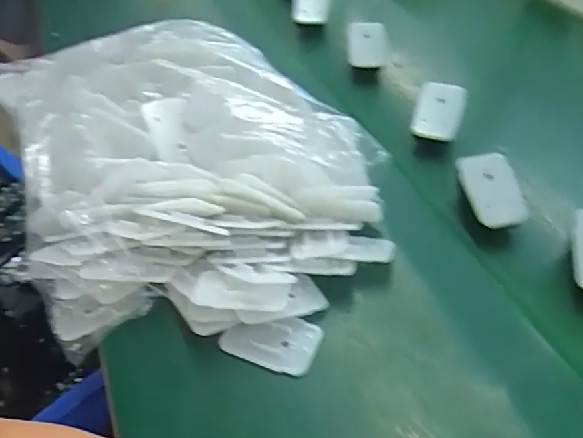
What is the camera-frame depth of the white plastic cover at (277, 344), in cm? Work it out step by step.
Edge pixels: (222, 332), (310, 366)
Actual size across the line of sight ≈ 6.9 cm
Apparent size = √((310 − 222)² + (366 − 332)²) = 94 px
Focal length ≈ 510 px
Depth = focal length × actual size / apparent size = 510 × 6.9 / 94 = 37.4 cm
